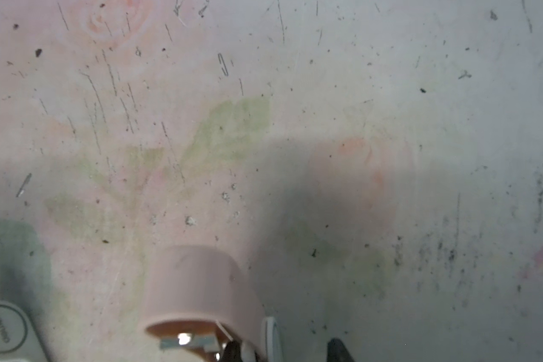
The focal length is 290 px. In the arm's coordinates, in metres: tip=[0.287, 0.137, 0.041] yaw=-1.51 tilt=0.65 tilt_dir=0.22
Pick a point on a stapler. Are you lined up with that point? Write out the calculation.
Stapler: at (201, 289)
Where the gripper would land if lowered straight down: (285, 329)
Error right in the picture ≈ -0.013 m
Error up in the picture ≈ 0.024 m
Picture right, in the arm's axes = (cos(yaw), sin(yaw)) = (cos(-1.51), sin(-1.51)) = (0.061, -0.998)
Picture up, in the arm's axes = (-sin(yaw), cos(yaw)) = (0.998, 0.061)
Move = error right × picture right + error up × picture up = -0.013 × (0.061, -0.998) + 0.024 × (0.998, 0.061) = (0.023, 0.014) m
Target = tip + move = (0.287, 0.137) + (0.023, 0.014) = (0.310, 0.151) m
Distance to move = √(0.023² + 0.014²) = 0.027 m
Lined up (within 0.02 m)? 0.027 ≥ 0.02, so no
